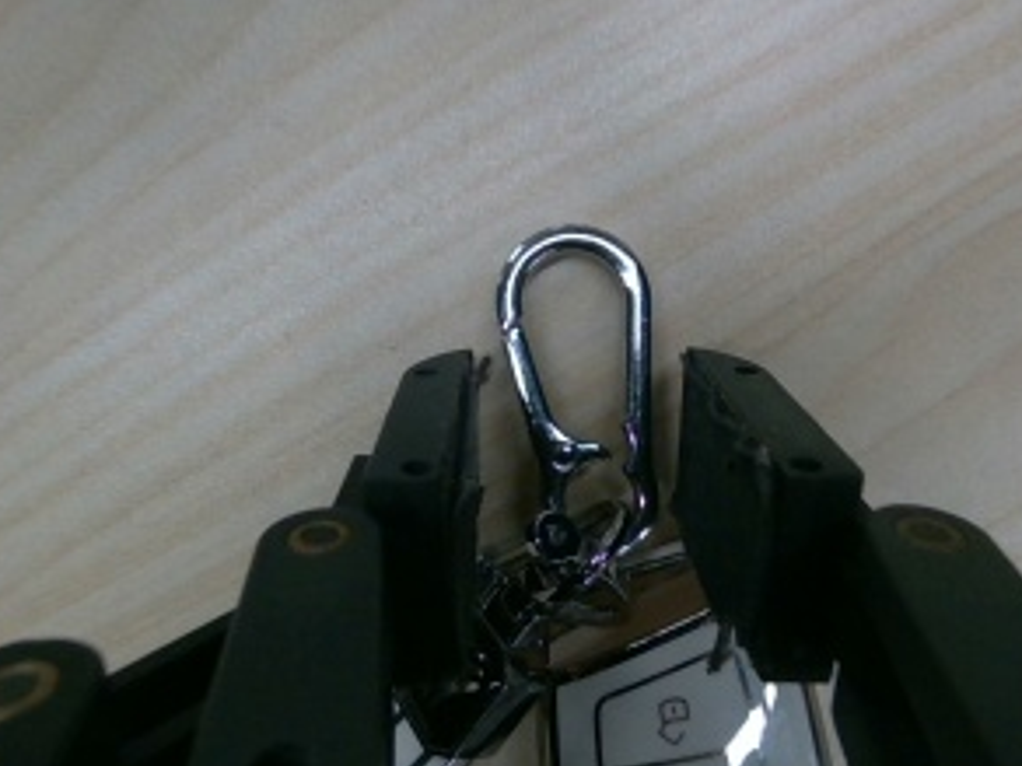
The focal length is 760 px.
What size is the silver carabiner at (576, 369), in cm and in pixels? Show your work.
True span ≈ 4.7 cm
Edges: (571, 228), (583, 567)
Span in the image = √((583 − 571)² + (567 − 228)²) = 339 px
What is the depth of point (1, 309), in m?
0.11
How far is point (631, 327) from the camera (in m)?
0.11
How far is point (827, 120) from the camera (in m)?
0.11
